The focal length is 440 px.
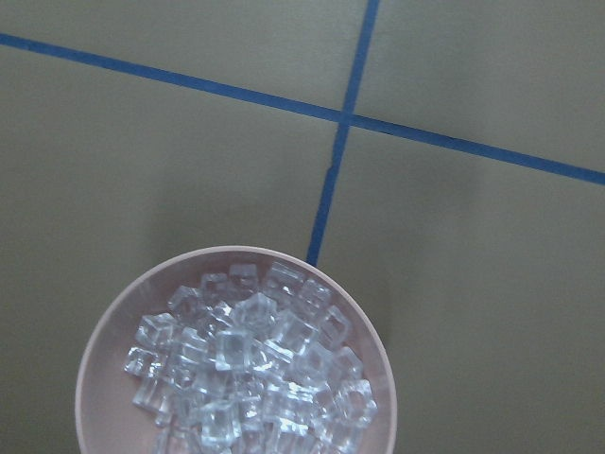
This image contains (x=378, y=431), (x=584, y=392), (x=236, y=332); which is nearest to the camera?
(x=378, y=431)

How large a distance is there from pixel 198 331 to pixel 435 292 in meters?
0.20

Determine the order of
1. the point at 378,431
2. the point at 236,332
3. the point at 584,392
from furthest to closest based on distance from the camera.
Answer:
1. the point at 584,392
2. the point at 236,332
3. the point at 378,431

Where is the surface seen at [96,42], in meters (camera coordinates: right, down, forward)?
(-0.185, -0.164, 0.390)

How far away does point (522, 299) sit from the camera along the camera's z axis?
36.9 cm

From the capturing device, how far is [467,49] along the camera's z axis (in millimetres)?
382

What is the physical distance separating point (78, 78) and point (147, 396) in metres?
0.28

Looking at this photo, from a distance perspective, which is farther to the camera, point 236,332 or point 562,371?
point 562,371

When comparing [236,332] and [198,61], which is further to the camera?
[198,61]

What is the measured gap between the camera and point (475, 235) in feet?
1.22

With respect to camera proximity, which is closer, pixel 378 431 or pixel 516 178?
pixel 378 431

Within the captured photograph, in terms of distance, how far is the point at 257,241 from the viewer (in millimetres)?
377

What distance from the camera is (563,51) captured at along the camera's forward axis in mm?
380

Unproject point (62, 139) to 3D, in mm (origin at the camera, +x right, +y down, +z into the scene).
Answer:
(-212, -76, 385)

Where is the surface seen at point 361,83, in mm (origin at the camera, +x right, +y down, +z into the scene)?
(51, -124, 382)

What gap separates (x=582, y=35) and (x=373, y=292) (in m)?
0.29

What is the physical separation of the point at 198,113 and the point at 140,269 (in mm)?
144

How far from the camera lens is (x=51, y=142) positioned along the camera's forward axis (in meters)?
0.39

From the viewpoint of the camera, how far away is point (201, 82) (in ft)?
1.26

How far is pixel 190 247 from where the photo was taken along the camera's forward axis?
37.8cm

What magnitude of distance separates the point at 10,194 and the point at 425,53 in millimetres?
385

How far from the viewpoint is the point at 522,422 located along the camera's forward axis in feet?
1.19

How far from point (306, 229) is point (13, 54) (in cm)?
30.7
